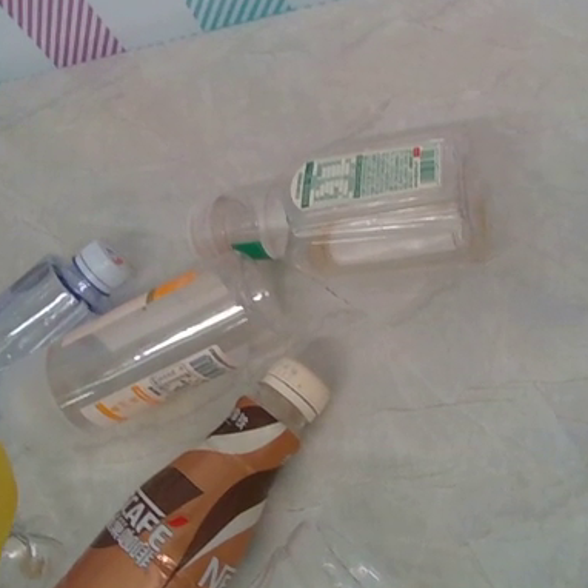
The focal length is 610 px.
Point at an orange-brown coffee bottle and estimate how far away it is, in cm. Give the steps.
Position in the image: (171, 550)
Opposite edges: (158, 472), (247, 546)
Span in the image = sqrt((247 - 158)^2 + (546 - 472)^2) = 116 px
Actual span: about 5.1 cm
Depth = focal length * actual span / span in the image = 610 * 5.1 / 116 = 26.8 cm
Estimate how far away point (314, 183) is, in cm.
30.8
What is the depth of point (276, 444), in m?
0.277
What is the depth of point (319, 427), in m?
0.305
